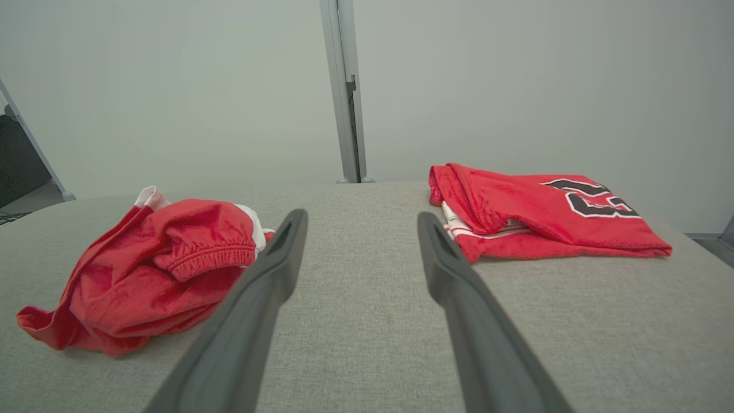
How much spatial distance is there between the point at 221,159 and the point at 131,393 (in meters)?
0.695

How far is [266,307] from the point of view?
6.9cm

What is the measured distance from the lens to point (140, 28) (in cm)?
64.1

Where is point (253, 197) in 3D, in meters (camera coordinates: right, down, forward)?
(-0.178, -0.008, 0.443)

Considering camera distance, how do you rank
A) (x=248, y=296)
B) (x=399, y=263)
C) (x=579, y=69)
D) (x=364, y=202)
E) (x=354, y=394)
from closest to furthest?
(x=248, y=296), (x=354, y=394), (x=399, y=263), (x=364, y=202), (x=579, y=69)

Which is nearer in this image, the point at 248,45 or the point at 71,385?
the point at 71,385

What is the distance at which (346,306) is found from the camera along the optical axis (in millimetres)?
235

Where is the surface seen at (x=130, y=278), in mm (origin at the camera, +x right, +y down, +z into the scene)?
(-170, 55, 198)

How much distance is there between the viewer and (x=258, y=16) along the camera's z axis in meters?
0.605

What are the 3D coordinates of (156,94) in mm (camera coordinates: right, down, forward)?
(-544, -283, 716)

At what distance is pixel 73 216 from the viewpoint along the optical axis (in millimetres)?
454

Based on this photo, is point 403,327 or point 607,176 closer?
point 403,327

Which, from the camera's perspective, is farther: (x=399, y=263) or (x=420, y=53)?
(x=420, y=53)

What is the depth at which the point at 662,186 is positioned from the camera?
26.85 inches

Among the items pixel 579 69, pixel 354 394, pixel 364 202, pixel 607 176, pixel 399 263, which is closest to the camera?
pixel 354 394

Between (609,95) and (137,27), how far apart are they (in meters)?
1.098

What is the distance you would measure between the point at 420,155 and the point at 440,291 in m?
0.668

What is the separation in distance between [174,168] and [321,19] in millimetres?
600

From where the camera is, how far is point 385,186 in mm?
441

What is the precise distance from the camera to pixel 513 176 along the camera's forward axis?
0.382 m

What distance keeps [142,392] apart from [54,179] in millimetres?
1166

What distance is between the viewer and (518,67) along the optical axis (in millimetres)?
598

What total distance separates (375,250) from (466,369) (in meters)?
0.227
